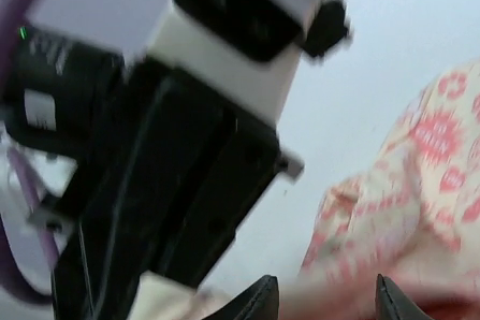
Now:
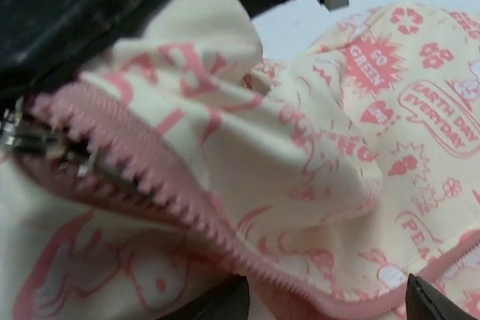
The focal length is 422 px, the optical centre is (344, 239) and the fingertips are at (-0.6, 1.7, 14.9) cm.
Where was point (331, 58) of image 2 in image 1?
[398, 151]
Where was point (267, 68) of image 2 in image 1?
[354, 183]
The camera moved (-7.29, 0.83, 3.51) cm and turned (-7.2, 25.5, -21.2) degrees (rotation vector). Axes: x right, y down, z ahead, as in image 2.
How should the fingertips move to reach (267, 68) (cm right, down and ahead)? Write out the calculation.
In image 1: (354, 183)
Lens distortion: small
Corrected for the turn = (354, 183) rotated by (7.2, -25.5, 21.2) degrees = (191, 92)
Disparity in x = 191 - 267 = -76 px
Pixels from centre = 191 - 344 = -153 px
Depth = (focal length * move right - pixels from centre * move ahead) / disparity = (422 * (-7.29) - (-153) * 3.51) / (-76) = (-3076.38 - (-537.03)) / (-76) = -2539.35 / (-76) = 33.4 cm
Right of the camera ~ -6.1 cm
Down from the camera ~ -13.7 cm
Offset = (right, down, depth) - fingertips = (-6.1, -13.7, 33.4) - (-0.6, 1.7, 14.9) = (-5.5, -15.4, 18.5) cm
Between the fingers? no
